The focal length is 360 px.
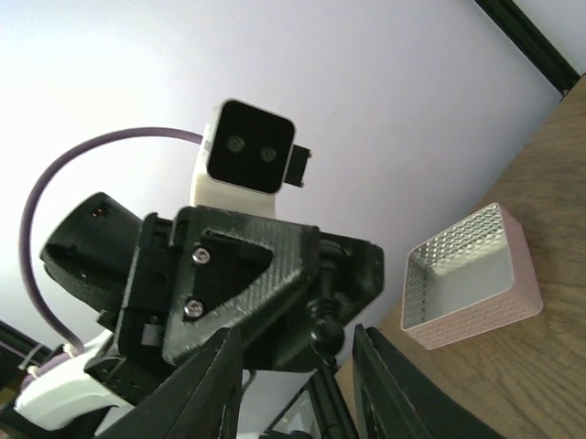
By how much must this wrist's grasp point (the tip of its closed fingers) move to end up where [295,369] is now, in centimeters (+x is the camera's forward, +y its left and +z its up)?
(5.5, 0.0, -2.9)

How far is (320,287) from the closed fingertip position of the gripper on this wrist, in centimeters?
1.9

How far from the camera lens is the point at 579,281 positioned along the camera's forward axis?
39.3 cm

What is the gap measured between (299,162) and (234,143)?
3.9 cm

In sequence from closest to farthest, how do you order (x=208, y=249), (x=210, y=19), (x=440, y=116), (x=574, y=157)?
1. (x=208, y=249)
2. (x=574, y=157)
3. (x=210, y=19)
4. (x=440, y=116)

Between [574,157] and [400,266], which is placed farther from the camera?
[400,266]

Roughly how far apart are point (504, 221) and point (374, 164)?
26.2 centimetres

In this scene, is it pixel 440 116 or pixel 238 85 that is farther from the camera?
pixel 440 116

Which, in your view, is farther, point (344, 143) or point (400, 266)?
point (400, 266)

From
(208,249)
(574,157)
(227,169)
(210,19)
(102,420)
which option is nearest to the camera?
(208,249)

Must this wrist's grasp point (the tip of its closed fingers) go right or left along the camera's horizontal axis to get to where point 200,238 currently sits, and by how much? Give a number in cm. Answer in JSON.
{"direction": "left", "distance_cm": 3.9}

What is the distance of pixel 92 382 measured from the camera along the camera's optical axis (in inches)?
12.37

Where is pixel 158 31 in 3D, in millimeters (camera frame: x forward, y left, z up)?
(589, 220, 313)

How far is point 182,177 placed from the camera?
62.9 cm

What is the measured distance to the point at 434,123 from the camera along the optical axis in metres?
0.681

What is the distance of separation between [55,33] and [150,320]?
0.621m

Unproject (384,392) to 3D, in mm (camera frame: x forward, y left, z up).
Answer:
(67, -17, -33)

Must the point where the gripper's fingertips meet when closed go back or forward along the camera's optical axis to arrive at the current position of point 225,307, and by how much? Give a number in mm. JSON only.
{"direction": "forward", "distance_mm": 28}

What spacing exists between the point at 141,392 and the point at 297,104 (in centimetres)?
51.6

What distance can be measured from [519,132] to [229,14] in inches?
23.47

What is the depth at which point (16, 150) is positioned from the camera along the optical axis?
0.587 meters

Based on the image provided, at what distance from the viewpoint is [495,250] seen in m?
0.537

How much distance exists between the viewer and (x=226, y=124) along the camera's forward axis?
0.179 m

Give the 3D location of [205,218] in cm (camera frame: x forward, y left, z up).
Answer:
(15.0, 3.6, 0.1)

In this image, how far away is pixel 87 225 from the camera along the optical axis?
21.0 centimetres

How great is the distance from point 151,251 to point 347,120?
1.835 ft

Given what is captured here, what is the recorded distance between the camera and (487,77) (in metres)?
0.680
